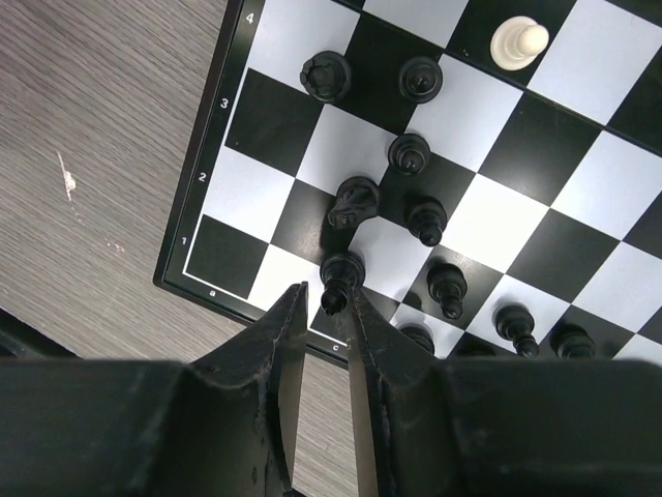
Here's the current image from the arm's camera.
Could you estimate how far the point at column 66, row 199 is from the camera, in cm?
19.9 cm
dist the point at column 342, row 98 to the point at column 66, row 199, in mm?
148 mm
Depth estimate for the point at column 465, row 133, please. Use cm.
14.7 cm
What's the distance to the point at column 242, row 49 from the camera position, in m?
0.147 m
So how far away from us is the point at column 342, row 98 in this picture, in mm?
146 mm
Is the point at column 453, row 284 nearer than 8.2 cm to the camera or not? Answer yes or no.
no
